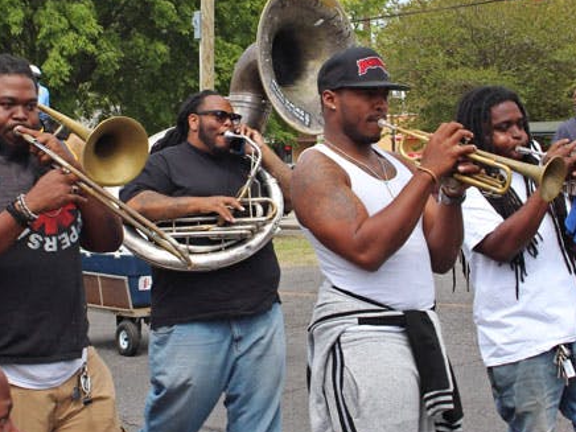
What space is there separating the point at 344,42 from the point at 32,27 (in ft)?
38.6

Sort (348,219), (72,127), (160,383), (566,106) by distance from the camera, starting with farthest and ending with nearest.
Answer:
1. (566,106)
2. (160,383)
3. (72,127)
4. (348,219)

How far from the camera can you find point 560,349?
4.36 metres

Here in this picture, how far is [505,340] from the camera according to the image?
173 inches

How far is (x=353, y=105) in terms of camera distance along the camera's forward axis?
396 cm

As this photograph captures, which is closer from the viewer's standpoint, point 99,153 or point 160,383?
point 99,153

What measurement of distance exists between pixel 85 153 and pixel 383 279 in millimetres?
1137

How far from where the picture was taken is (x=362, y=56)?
3.97m

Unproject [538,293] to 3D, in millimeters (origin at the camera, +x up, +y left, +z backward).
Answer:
(-277, -895, -4415)

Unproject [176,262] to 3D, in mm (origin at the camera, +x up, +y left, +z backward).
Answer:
(-201, 486, -5258)

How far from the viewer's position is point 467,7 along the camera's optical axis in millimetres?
30510

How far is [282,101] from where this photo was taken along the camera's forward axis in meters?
6.15

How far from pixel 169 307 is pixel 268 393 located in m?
0.58

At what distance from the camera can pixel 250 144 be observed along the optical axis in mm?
5670

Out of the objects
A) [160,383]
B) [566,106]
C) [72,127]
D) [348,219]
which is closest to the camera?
[348,219]

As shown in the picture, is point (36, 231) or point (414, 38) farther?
point (414, 38)

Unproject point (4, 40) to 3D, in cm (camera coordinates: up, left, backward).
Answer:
(251, 406, -1703)

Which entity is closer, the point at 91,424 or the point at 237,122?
the point at 91,424

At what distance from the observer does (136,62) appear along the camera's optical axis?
17.9 m

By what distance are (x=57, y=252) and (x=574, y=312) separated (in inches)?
72.3

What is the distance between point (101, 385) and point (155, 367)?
4.20ft

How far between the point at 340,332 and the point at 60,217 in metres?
1.01

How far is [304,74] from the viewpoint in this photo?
252 inches
